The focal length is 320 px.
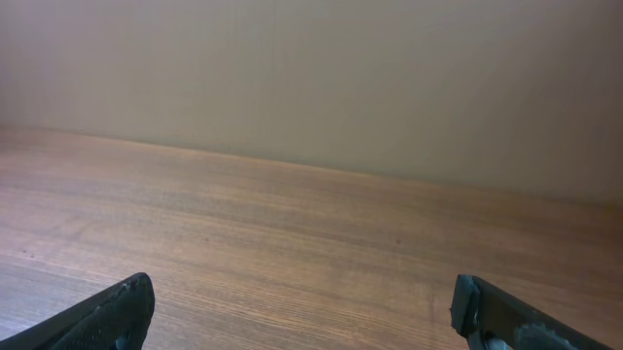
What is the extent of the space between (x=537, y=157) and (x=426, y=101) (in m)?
0.223

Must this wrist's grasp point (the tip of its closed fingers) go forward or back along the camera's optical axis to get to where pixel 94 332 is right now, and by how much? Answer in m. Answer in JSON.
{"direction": "back", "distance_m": 0.026}

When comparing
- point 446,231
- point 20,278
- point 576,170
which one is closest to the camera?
point 20,278

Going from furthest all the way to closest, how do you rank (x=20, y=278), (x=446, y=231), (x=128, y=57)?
1. (x=128, y=57)
2. (x=446, y=231)
3. (x=20, y=278)

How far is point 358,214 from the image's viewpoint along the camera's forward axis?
490 millimetres

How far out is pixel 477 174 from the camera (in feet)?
1.961

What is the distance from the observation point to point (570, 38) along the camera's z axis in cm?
48.0

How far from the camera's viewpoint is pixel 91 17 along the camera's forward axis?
2.066 feet

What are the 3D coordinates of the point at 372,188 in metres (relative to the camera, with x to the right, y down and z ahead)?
(0.115, 0.025, 0.572)

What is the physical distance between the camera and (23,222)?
1.397 feet

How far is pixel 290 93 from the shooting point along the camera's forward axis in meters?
0.609

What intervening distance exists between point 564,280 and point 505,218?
13.6 cm

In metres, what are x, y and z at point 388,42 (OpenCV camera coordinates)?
(0.137, -0.225, 0.535)

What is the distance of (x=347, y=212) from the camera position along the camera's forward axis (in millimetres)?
495

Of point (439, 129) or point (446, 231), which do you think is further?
point (439, 129)

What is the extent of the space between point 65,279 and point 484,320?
40.7cm

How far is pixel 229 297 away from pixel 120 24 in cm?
59.7

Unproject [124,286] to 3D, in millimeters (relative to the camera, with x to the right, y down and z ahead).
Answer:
(-48, 29, 81)

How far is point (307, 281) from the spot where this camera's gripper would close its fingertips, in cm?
27.5

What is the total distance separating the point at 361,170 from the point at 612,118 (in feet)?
1.377

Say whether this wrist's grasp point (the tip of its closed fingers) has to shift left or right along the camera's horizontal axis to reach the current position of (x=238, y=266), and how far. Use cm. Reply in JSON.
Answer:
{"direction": "left", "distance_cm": 8.1}

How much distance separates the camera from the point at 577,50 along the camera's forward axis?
1.589 ft

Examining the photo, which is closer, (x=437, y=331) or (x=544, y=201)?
(x=437, y=331)

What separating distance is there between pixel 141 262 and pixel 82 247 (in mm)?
87

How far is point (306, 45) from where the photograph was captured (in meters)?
0.566

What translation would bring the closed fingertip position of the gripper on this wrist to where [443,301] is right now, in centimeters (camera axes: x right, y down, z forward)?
(14.6, 10.4, 24.5)

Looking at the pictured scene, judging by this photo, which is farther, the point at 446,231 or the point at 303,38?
the point at 303,38
